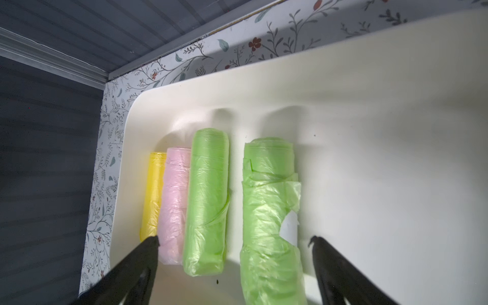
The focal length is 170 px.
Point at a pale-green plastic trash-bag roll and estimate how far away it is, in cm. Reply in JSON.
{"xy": [204, 249], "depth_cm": 18.7}
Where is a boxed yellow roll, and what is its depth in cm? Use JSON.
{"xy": [158, 157], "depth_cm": 25.2}
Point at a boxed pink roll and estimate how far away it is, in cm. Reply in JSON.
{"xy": [171, 221], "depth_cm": 21.6}
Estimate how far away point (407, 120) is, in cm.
14.1
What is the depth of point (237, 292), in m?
0.206
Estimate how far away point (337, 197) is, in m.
0.161
